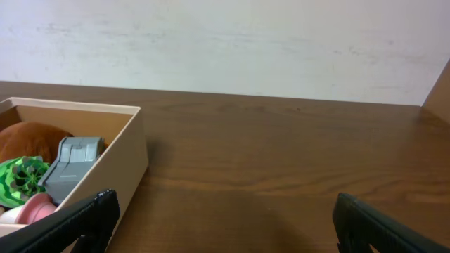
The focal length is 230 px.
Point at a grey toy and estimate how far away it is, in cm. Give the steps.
Position in the image: (80, 150)
Edge pixels: (46, 190), (89, 137)
Size in pixels = sqrt((89 - 46)^2 + (190 - 137)^2) = 68 px
Physical size: about 7.3 cm
Distance from the camera = focal length * physical size / size in pixels = 230 * 7.3 / 68 = 24.7 cm
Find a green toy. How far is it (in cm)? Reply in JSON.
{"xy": [22, 169], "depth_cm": 23.3}
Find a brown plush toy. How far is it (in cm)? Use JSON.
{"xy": [30, 139], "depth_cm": 27.0}
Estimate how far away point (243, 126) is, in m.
0.485
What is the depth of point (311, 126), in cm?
49.9
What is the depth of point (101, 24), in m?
0.534
